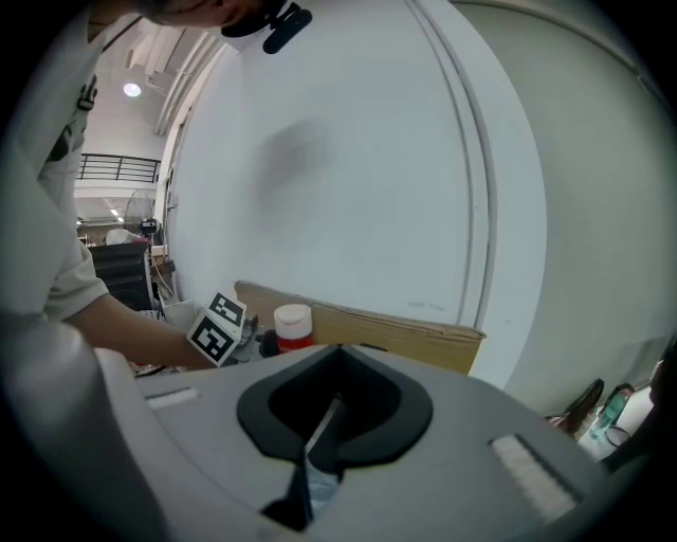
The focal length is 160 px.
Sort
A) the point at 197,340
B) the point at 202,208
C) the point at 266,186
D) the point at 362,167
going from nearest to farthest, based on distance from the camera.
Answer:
the point at 197,340
the point at 362,167
the point at 266,186
the point at 202,208

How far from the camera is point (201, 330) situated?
17.4 centimetres

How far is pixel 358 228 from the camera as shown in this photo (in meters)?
0.290

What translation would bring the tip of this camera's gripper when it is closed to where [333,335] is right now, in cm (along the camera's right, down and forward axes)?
(-0.5, 7.5, 19.2)

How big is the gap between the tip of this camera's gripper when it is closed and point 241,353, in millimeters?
183

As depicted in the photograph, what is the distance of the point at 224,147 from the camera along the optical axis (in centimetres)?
50.2

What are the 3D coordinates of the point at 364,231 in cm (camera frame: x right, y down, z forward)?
(4.5, -6.9, 28.5)

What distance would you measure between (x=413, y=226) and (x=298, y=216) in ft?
0.795

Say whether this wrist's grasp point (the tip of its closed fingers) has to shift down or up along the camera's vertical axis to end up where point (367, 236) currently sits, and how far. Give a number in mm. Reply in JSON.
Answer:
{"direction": "up", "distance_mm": 112}

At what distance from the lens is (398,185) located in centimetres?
24.9

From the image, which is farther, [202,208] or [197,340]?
[202,208]

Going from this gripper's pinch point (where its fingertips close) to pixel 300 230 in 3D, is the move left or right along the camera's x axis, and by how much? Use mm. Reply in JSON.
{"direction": "left", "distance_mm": 81}

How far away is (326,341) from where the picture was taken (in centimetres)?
30.8

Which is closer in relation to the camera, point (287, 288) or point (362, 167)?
point (362, 167)

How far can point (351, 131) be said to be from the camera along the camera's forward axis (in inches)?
10.71

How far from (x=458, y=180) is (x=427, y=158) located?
6.4 centimetres

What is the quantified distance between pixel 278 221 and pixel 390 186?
0.272 meters

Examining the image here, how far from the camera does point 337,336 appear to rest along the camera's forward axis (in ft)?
0.963

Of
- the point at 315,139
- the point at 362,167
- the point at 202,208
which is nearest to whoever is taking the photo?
the point at 362,167

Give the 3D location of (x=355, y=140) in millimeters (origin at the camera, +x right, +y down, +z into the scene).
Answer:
(32, -261, 271)

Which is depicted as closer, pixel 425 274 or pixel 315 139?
pixel 425 274

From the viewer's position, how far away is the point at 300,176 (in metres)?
0.336

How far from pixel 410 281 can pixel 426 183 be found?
16.6 centimetres

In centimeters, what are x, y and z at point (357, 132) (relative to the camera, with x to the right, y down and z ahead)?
(3.5, -27.9, 26.8)

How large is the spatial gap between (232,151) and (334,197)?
542 mm

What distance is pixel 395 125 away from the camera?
0.766 feet

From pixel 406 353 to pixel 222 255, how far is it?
653 millimetres
